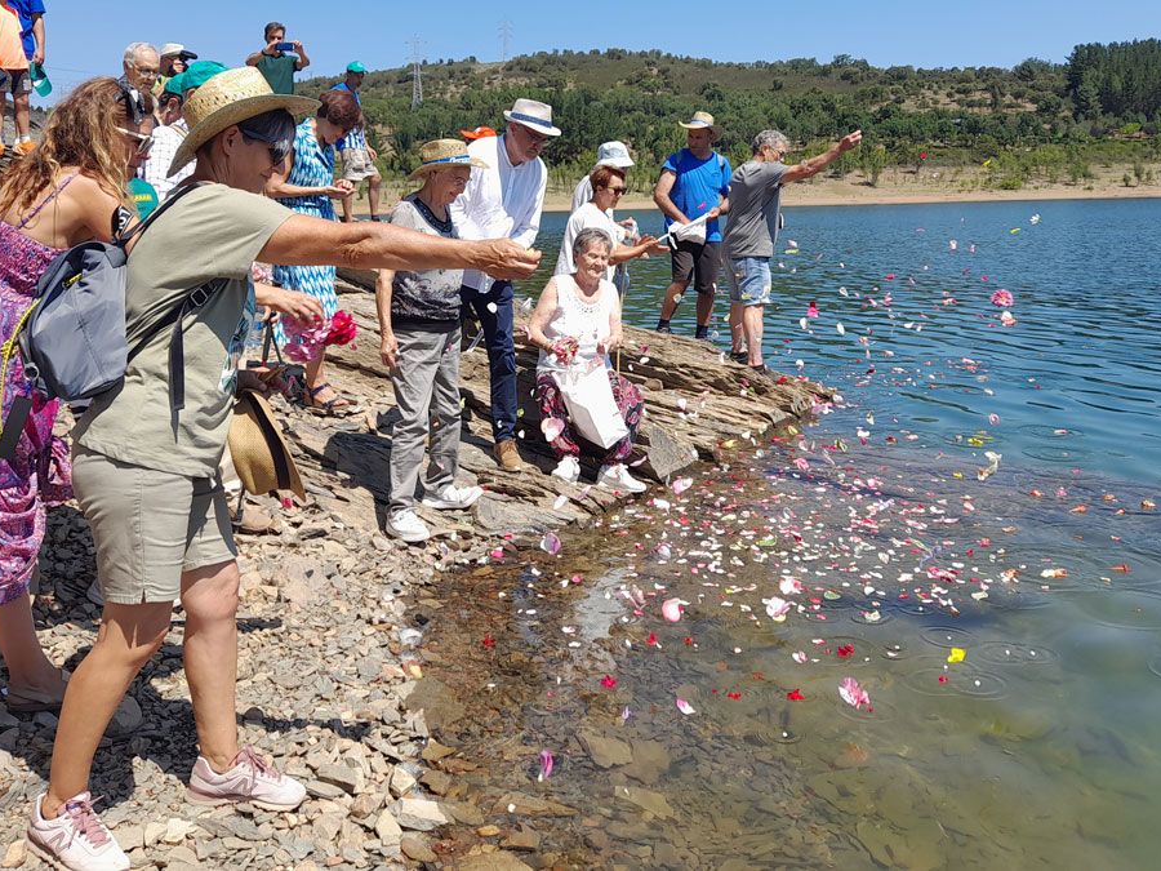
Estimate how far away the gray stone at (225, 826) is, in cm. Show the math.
Endpoints: (198, 822), (258, 829)
Physical size ~ 21.2 cm
Size in the image = sqrt((258 - 198)**2 + (829 - 822)**2) = 60 px
Focal length ~ 1020 px
Distance from the camera = focal length * physical size / size in the image = 1020 * 21.2 / 60 = 360.4 cm
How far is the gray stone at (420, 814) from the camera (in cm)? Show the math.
Endpoints: (394, 813), (447, 816)
Physical size ~ 20.4 cm
Size in the image = sqrt((447 - 394)**2 + (816 - 813)**2) = 53 px
Distance from the camera = focal length * physical size / size in the image = 1020 * 20.4 / 53 = 392.6 cm
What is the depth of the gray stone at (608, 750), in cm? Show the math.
Endpoints: (577, 737), (632, 752)
Physical size ~ 24.9 cm
Size in the image = sqrt((632 - 577)**2 + (752 - 737)**2) = 57 px
Distance from the camera = focal length * physical size / size in the image = 1020 * 24.9 / 57 = 445.6 cm
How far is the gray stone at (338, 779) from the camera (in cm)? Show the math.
Endpoints: (318, 767), (359, 784)
Physical size ~ 17.2 cm
Size in the image = sqrt((359 - 318)**2 + (784 - 767)**2) = 44 px
Distance from the camera = focal length * physical size / size in the image = 1020 * 17.2 / 44 = 398.7 cm
